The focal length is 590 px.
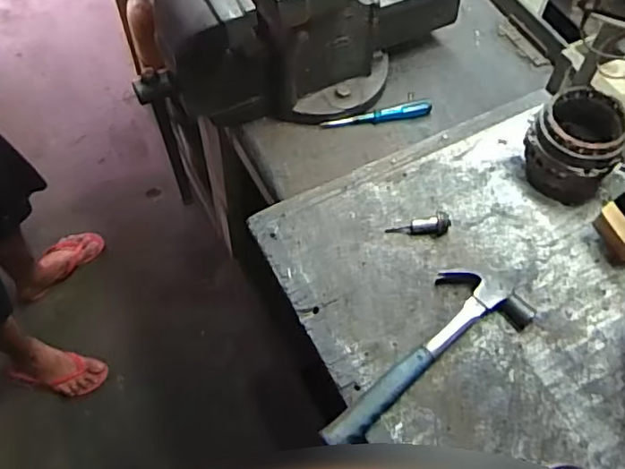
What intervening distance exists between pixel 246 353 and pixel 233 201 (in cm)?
45.0

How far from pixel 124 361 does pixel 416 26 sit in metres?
1.192

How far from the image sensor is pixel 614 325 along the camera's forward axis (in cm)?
81.6

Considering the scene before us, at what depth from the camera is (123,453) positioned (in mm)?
1563

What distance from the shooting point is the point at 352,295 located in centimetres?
84.3

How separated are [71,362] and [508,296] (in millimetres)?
1232

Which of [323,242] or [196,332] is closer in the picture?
[323,242]

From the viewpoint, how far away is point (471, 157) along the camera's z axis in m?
0.971

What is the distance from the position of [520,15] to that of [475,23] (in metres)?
0.089

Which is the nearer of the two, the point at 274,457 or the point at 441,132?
the point at 441,132

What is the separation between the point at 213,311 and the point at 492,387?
1.106 metres

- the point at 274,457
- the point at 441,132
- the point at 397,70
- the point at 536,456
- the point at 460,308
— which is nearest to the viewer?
the point at 536,456

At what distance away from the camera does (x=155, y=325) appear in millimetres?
1727

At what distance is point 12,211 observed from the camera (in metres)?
1.399

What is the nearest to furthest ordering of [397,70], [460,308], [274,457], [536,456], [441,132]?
[536,456] → [460,308] → [441,132] → [397,70] → [274,457]

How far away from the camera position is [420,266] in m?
0.865

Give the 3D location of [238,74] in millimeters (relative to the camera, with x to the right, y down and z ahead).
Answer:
(-116, -251, 923)

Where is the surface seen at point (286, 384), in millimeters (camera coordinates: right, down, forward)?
(-70, 413, 1619)

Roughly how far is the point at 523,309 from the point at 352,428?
290 mm

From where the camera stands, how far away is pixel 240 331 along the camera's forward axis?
1691 mm

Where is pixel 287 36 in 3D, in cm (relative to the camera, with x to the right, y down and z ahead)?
(-3.8, -30.9, 91.6)

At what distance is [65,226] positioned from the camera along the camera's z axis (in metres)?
1.913

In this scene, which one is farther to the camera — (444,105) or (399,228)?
(444,105)
